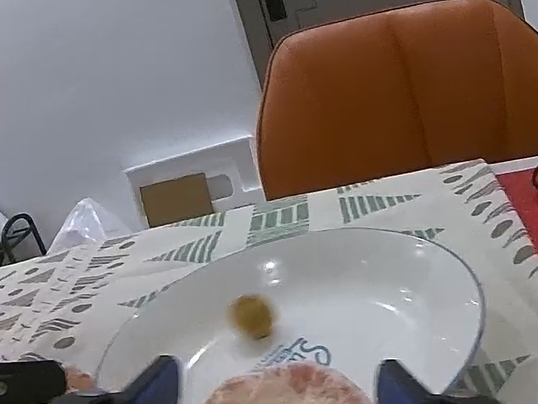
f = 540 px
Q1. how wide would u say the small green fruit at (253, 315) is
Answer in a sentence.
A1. The small green fruit at (253, 315) measures 2.8 centimetres across.

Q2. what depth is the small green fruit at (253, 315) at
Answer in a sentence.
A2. The small green fruit at (253, 315) appears at a camera distance of 31.8 centimetres.

